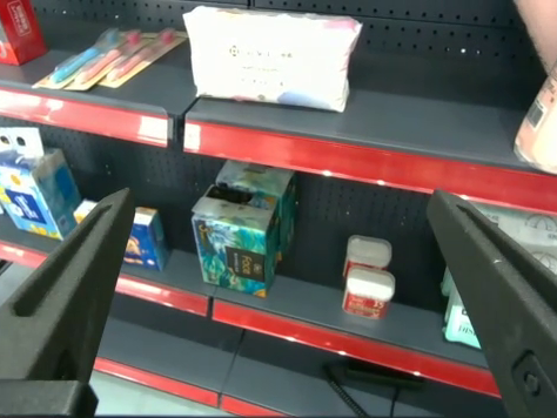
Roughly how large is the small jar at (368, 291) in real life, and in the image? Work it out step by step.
Real span: about 9.1 cm
Opposite edges: (364, 316), (373, 269)
Apparent span = sqrt((373 - 364)^2 + (316 - 269)^2) = 48 px
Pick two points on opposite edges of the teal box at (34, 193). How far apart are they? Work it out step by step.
Real span: about 15.8 cm
Opposite edges: (5, 208), (70, 175)
Apparent span = sqrt((70 - 5)^2 + (208 - 175)^2) = 73 px
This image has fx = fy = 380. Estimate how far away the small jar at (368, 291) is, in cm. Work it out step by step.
Distance = focal length * real span / apparent span = 380 * 9.1 / 48 = 72.0 cm
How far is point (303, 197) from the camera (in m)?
0.839
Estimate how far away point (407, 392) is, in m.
0.939
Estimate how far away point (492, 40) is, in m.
0.562
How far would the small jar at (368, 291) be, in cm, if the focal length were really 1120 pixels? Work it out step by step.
Distance = focal length * real span / apparent span = 1120 * 9.1 / 48 = 212.3 cm
